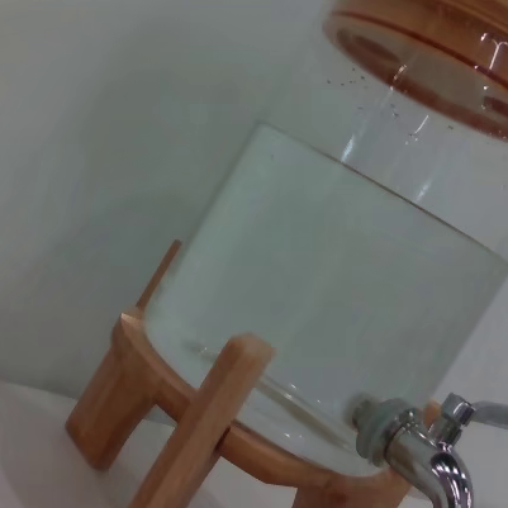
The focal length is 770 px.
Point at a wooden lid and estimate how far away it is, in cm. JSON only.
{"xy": [411, 5], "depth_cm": 32.3}
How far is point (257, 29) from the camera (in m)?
0.490
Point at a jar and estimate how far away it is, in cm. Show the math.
Pixel: (422, 132)
Opposite edges: (249, 138), (505, 277)
Size in pixels = sqrt((505 - 249)^2 + (277 - 138)^2) = 291 px
Real size ≈ 13.5 cm
Distance = focal length * real size / size in pixels = 770 * 13.5 / 291 = 35.7 cm
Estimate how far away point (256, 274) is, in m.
0.350
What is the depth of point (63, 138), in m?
0.462
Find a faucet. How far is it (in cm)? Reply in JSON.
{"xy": [394, 436], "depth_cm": 34.3}
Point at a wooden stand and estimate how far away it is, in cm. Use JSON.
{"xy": [134, 381], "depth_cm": 36.3}
